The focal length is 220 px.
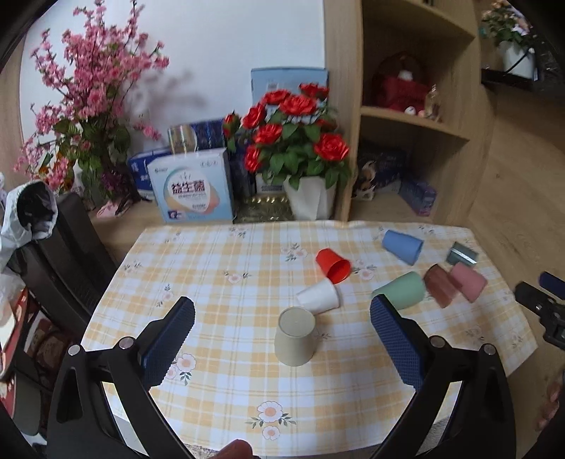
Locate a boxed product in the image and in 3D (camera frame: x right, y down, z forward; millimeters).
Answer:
(192, 185), at (-275, -154, 628)

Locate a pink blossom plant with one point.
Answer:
(88, 98)

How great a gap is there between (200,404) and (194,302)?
21.9 centimetres

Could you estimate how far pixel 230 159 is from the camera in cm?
71.5

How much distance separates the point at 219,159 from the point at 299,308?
47.6cm

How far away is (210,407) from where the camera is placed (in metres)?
0.247

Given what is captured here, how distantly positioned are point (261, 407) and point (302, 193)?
1.629ft

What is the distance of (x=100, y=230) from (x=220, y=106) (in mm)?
726

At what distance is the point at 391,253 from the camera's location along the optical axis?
524mm

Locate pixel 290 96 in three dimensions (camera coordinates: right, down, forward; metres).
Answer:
(0.022, -0.317, 0.428)

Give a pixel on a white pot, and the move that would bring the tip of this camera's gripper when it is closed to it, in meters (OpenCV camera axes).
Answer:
(307, 197), offset (0.072, -0.134, 0.445)

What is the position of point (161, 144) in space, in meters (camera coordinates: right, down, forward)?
(-0.529, -0.399, 0.796)

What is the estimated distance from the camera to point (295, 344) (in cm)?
27.2

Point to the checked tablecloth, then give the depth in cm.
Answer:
(226,254), 53.9 cm

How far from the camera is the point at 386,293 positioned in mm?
366

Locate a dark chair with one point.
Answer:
(67,246)

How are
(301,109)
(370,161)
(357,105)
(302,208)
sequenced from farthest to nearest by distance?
(370,161)
(302,208)
(357,105)
(301,109)

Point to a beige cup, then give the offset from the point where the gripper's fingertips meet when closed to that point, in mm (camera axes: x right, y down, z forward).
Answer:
[296,337], offset (20, 100, 132)

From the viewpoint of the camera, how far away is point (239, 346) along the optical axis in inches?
13.49

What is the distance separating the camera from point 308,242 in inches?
22.39

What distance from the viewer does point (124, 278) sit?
18.19 inches

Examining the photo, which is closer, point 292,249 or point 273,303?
point 273,303

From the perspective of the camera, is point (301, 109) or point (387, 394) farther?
point (301, 109)
